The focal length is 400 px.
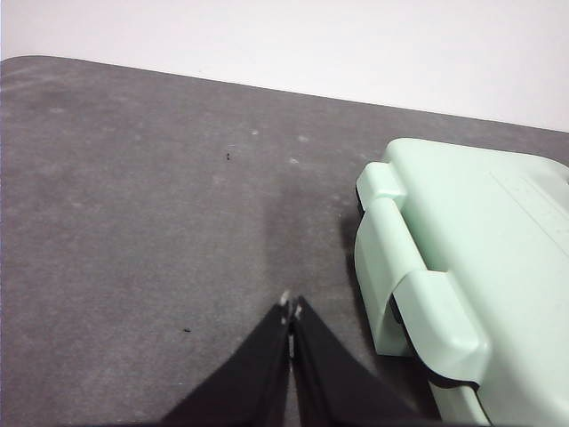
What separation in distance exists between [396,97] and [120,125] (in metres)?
0.458

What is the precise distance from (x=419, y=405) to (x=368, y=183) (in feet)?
0.482

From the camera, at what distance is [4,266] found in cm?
26.7

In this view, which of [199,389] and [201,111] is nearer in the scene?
[199,389]

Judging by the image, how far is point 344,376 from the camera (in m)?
0.078

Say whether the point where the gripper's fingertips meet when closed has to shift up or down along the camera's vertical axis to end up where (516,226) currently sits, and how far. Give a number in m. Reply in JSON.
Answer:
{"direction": "up", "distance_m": 0.022}

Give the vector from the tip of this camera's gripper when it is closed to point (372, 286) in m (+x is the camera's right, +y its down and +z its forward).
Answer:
(0.050, 0.016, 0.132)

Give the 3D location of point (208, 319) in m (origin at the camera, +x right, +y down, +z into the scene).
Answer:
(-0.053, 0.068, 0.258)

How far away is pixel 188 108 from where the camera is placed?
54.9cm

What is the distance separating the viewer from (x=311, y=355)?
86 millimetres

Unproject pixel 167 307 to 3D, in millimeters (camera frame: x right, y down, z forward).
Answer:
(-80, 60, 261)

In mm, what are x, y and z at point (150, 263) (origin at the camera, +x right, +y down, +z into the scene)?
(-101, 36, 290)

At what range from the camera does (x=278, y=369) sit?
0.093m

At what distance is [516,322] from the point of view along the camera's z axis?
0.584 feet

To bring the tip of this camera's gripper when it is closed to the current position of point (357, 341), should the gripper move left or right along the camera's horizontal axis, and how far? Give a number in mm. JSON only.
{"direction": "right", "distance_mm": 42}

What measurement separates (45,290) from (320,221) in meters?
0.220

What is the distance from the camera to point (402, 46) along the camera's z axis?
2.134ft

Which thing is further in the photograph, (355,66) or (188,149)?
(355,66)

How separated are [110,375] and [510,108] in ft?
2.488

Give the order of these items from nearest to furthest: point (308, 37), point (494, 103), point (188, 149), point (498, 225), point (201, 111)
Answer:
1. point (498, 225)
2. point (188, 149)
3. point (201, 111)
4. point (308, 37)
5. point (494, 103)

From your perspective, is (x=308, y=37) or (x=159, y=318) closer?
(x=159, y=318)

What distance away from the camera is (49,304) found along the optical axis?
0.813 feet

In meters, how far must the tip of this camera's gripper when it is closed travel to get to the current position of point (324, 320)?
0.157

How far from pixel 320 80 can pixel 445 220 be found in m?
0.492

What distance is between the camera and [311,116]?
0.604 meters

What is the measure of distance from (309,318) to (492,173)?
258mm

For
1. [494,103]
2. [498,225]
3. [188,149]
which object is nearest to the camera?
[498,225]
